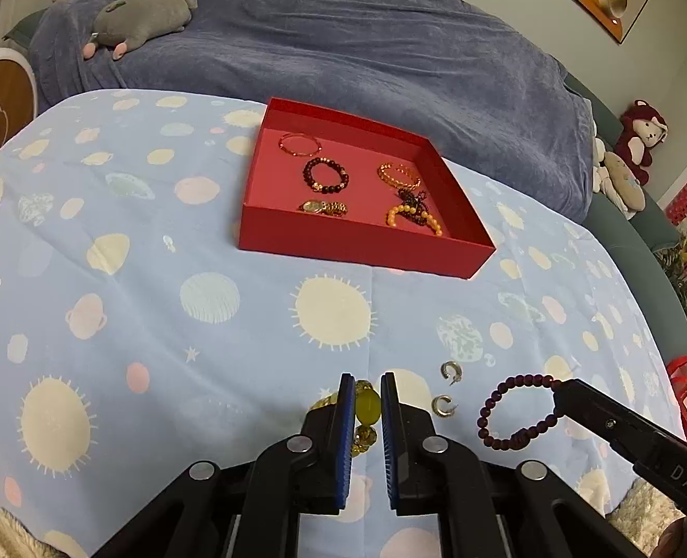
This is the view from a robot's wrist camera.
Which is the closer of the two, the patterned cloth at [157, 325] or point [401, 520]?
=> point [401, 520]
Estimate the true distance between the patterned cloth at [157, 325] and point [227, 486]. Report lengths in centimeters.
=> 16.4 cm
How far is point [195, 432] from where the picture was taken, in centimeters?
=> 16.0 cm
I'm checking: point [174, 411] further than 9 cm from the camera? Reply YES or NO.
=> YES
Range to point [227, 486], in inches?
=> 2.5 in
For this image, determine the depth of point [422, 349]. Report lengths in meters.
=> 0.252 m
